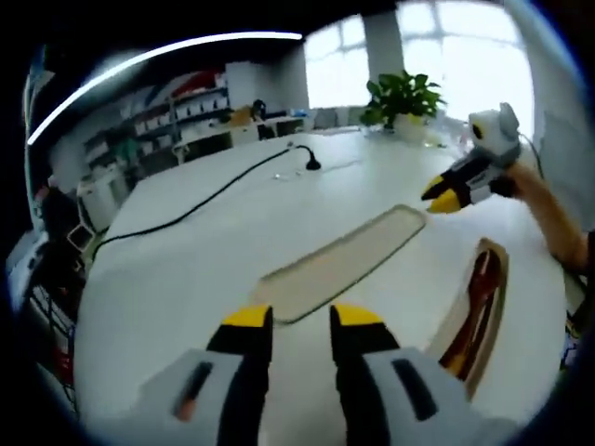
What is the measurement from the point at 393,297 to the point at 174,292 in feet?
0.72

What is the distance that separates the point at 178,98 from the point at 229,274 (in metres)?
4.87

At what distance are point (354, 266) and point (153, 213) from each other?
413mm

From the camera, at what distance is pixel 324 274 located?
182 mm

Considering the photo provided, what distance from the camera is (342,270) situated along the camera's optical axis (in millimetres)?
184

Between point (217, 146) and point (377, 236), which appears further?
point (217, 146)

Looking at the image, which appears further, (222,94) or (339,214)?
(222,94)

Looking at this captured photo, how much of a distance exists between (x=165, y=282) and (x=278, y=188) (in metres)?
0.26

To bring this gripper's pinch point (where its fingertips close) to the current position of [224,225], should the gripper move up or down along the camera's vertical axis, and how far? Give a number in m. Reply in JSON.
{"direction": "up", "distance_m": 0.043}

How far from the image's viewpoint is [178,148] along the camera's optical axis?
235.4 centimetres

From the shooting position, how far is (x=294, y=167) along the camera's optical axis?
0.47 m

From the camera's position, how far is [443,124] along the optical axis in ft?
3.56

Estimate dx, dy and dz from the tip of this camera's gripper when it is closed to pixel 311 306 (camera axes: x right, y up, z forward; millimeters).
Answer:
(10, -22, 29)

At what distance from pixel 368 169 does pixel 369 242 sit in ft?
0.89

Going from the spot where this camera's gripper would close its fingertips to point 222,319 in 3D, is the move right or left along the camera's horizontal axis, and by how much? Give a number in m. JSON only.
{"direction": "left", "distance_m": 0.067}

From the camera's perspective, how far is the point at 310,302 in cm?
15.7

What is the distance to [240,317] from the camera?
8.8cm

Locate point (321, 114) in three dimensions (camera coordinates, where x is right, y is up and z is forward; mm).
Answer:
(303, 1724, 2845)

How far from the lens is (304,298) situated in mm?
160

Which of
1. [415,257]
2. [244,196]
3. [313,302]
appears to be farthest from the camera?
[244,196]

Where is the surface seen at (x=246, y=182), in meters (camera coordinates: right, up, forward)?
(-0.124, 0.084, 0.416)

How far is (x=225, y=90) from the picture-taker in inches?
141.12

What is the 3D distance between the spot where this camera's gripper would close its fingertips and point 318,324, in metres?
0.04

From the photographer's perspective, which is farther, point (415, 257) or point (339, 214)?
point (339, 214)

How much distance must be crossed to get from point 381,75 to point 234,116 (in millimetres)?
2400

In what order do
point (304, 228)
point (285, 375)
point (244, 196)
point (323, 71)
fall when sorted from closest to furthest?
point (285, 375) < point (304, 228) < point (244, 196) < point (323, 71)

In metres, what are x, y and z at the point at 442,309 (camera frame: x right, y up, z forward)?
(0.125, -0.080, 0.127)
